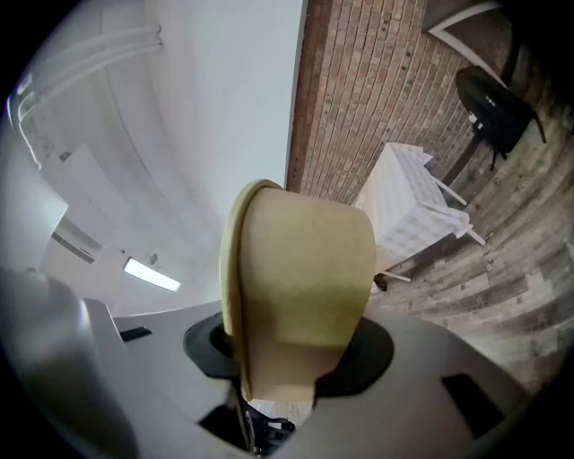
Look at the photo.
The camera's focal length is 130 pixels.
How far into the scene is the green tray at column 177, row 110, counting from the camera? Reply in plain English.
This photo doesn't show any green tray.
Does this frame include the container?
Yes.
